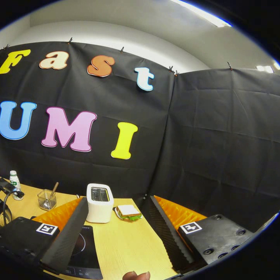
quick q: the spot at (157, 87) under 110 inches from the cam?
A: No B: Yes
B

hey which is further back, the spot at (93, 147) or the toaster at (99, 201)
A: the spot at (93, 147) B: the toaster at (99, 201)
A

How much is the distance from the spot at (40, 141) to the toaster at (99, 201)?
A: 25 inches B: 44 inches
A

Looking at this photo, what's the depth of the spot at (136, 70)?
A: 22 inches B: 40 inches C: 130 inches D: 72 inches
B

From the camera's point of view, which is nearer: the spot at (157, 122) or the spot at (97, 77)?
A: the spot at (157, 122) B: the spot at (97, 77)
B

